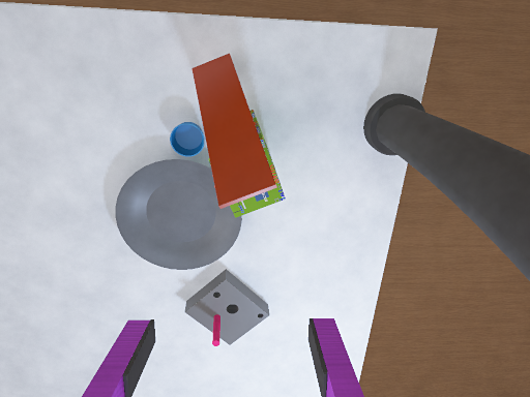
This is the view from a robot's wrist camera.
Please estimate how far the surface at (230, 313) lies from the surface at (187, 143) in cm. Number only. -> 31
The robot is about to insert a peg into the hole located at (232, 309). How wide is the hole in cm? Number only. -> 2
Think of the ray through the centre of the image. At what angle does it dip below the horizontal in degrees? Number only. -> 65
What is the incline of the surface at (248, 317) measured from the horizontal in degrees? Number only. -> 0
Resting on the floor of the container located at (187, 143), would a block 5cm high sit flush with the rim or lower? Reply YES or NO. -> NO
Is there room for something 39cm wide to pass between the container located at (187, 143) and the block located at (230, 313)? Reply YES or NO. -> NO
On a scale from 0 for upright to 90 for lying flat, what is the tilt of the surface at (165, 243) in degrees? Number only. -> 69
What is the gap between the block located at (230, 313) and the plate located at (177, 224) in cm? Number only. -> 4
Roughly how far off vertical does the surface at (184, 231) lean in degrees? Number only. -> 90
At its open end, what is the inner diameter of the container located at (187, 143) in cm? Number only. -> 4
